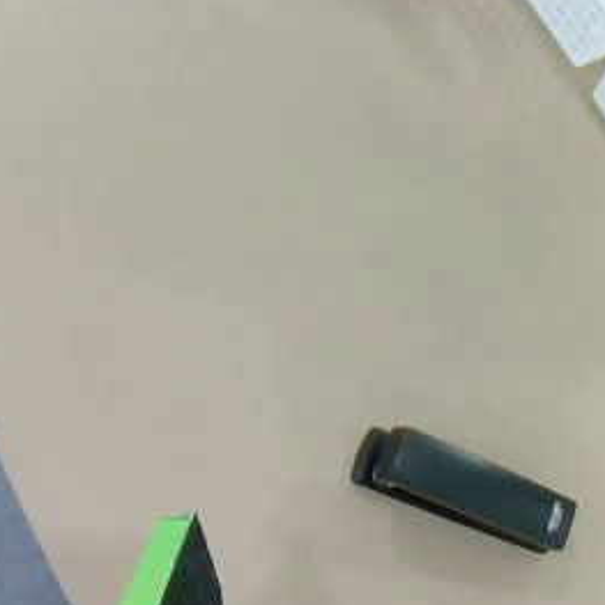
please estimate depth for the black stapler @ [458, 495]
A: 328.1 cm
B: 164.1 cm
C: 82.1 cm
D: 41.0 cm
D
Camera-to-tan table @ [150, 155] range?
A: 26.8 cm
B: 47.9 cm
B
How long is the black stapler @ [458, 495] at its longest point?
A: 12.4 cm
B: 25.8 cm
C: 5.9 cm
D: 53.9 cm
A
